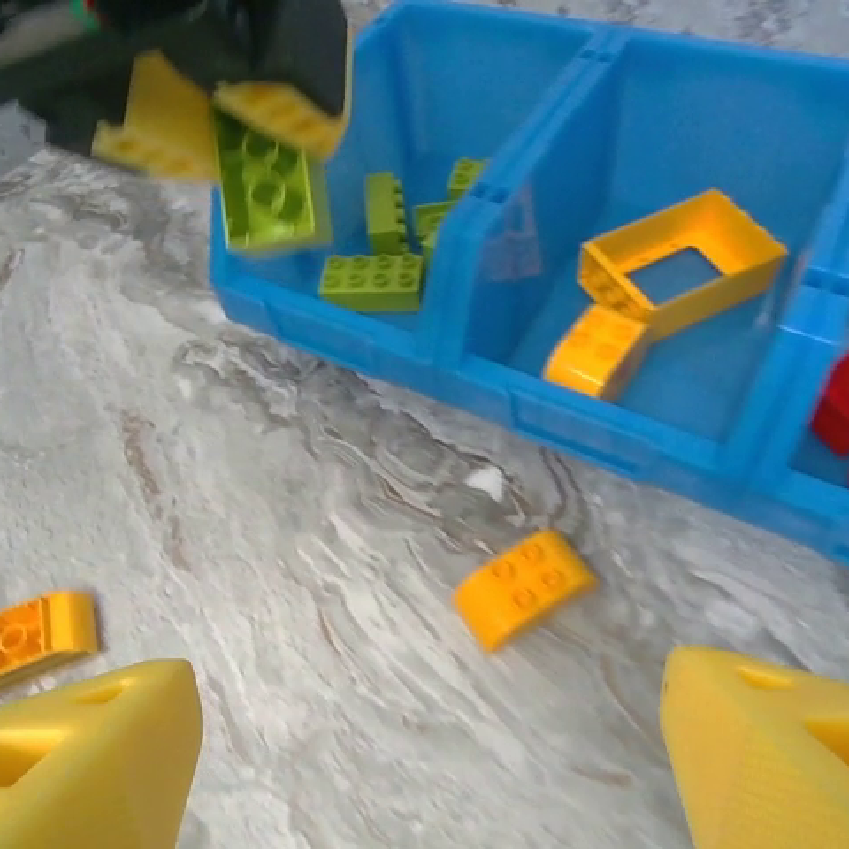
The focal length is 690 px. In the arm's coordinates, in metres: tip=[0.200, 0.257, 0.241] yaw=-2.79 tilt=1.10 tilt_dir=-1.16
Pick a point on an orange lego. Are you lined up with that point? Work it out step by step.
Orange lego: at (522, 586)
Going straight down, the gripper lands: below the image
Gap right in the image: about 0.018 m
Gap up in the image: about 0.104 m
Image right, in the arm's axes = (cos(yaw), sin(yaw)) = (cos(-2.79), sin(-2.79)) = (-0.939, -0.344)
Image up, in the arm's axes = (-sin(yaw), cos(yaw)) = (0.344, -0.939)
Move = gap right * image right + gap up * image up = 0.018 * (-0.939, -0.344) + 0.104 * (0.344, -0.939) = (0.019, -0.104) m
Target = tip + move = (0.200, 0.257) + (0.019, -0.104) = (0.219, 0.153) m
Distance to move = sqrt(0.019^2 + (-0.104)^2) = 0.106 m
Lined up (within 0.02 m)? 0.106 >= 0.02, so no
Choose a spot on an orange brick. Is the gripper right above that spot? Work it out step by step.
Orange brick: at (596, 352)
Going straight down, the gripper lands: below the image
Gap right in the image: about 0.068 m
Gap up in the image: about 0.218 m
Image right, in the arm's axes = (cos(yaw), sin(yaw)) = (cos(-2.79), sin(-2.79)) = (-0.939, -0.344)
Image up, in the arm's axes = (-sin(yaw), cos(yaw)) = (0.344, -0.939)
Move = gap right * image right + gap up * image up = 0.068 * (-0.939, -0.344) + 0.218 * (0.344, -0.939) = (0.011, -0.228) m
Target = tip + move = (0.200, 0.257) + (0.011, -0.228) = (0.211, 0.029) m
Distance to move = sqrt(0.011^2 + (-0.228)^2) = 0.228 m
Lined up (within 0.02 m)? 0.228 >= 0.02, so no
